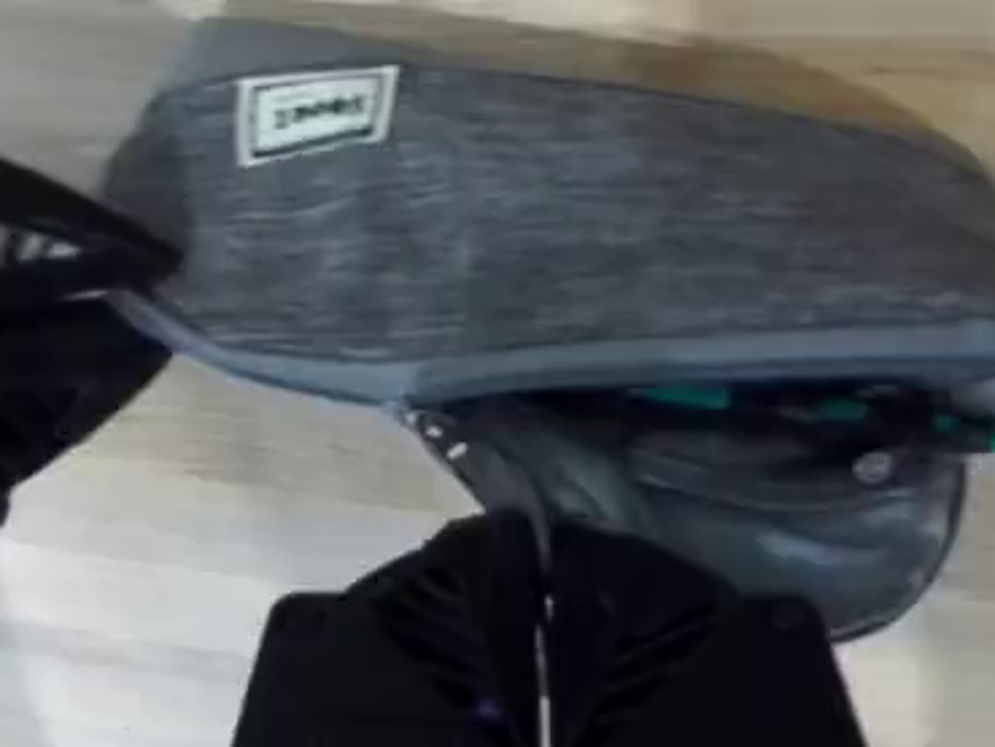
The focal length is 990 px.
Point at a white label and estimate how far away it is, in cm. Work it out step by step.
Pixel: (308, 111)
Edges: (237, 122), (393, 110)
Span in the image = √((393 − 237)² + (122 − 110)²) = 156 px
Actual span ≈ 3.7 cm
Distance from the camera = focal length × actual span ÷ span in the image = 990 × 3.7 ÷ 156 = 23.5 cm
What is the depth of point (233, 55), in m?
0.238
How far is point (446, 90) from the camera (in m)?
0.226
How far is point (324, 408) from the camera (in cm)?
32.5
